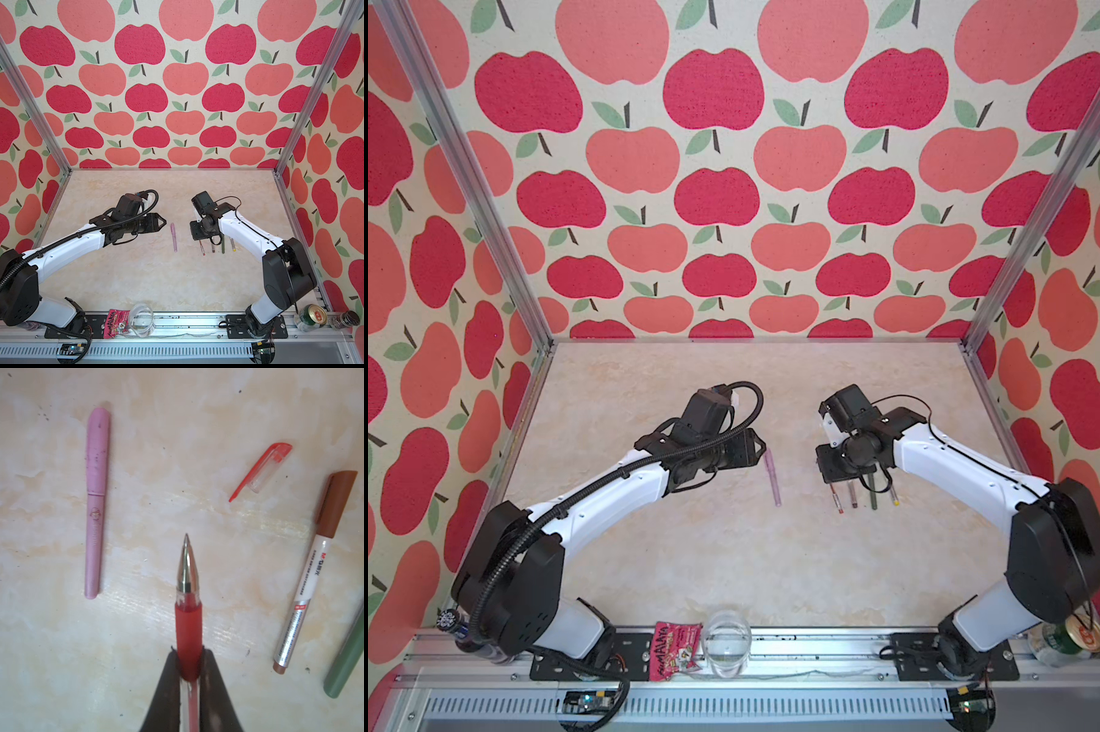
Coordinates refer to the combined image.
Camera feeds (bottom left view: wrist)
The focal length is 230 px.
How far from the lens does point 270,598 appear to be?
0.563 feet

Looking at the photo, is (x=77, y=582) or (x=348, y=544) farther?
(x=77, y=582)

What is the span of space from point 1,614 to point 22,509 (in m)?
0.098

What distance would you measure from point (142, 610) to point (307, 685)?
0.461 feet

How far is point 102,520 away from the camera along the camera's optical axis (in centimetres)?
18.0

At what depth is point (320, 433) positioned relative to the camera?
14.4cm

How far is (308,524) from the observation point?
15.6 cm

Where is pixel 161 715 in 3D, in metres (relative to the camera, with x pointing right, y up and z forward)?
(-0.005, -0.042, 0.065)

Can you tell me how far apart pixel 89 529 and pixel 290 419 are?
163 millimetres

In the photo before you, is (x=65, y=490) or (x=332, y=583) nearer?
(x=332, y=583)

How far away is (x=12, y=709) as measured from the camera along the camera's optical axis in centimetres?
24.2

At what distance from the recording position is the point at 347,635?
0.167 metres

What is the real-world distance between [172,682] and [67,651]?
0.178 meters

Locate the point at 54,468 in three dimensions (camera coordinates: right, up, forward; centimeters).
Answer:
(-10.4, 6.3, 18.4)

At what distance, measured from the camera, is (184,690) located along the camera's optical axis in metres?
0.095

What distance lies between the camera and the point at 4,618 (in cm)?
22.3

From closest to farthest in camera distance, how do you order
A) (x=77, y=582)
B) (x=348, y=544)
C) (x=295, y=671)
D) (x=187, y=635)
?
(x=187, y=635)
(x=348, y=544)
(x=295, y=671)
(x=77, y=582)

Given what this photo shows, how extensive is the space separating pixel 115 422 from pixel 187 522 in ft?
0.294

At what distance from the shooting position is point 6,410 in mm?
182

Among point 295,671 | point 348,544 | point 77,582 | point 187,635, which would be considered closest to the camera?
point 187,635

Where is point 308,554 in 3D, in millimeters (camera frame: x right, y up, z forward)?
(91, -3, 160)

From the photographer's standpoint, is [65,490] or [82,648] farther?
[82,648]

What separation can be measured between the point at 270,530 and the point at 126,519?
0.363 feet
